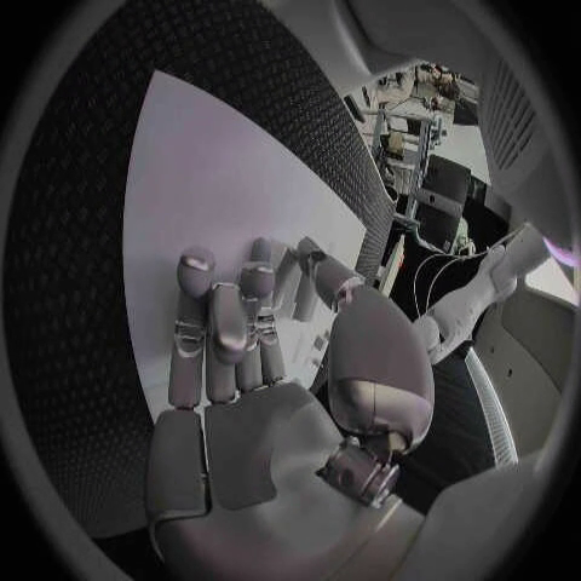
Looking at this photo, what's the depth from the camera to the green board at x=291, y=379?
I can't see the green board here.
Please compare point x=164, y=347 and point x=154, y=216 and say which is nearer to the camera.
point x=154, y=216
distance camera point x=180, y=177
7.4 cm
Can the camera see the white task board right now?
yes
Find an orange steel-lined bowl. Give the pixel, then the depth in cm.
This image doesn't seem to have an orange steel-lined bowl in it.
